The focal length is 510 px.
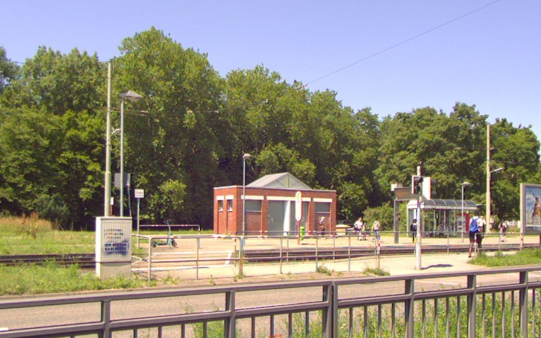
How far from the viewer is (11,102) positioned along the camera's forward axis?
56.3 meters

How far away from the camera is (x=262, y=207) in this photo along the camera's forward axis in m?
33.6

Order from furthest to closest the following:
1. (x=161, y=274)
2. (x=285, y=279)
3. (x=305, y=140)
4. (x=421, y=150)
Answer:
(x=305, y=140) > (x=421, y=150) > (x=285, y=279) > (x=161, y=274)

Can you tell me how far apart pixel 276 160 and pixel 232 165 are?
6136 mm

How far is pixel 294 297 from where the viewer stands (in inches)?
386

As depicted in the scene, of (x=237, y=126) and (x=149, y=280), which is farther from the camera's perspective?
(x=237, y=126)

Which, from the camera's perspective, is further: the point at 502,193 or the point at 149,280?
the point at 502,193

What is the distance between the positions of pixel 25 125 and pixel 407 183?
40.5m

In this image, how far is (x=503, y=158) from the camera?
71722 millimetres

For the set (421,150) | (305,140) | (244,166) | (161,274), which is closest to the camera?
(161,274)

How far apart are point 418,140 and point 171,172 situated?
97.3 feet

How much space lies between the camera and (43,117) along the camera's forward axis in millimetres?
49044

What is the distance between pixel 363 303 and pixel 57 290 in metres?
6.01

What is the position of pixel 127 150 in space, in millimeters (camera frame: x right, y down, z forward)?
(-15104, -1878, 52407)

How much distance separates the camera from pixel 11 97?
5583 cm

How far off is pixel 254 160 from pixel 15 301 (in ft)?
223

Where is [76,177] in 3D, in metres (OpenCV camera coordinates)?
(-20.02, 0.82, 50.73)

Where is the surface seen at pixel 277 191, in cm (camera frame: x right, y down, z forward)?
(47, 145, 3443)

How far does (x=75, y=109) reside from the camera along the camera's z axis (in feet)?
198

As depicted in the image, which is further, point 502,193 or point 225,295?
point 502,193

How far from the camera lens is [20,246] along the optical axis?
18.0m

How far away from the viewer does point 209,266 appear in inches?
554

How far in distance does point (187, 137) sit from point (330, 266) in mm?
44996
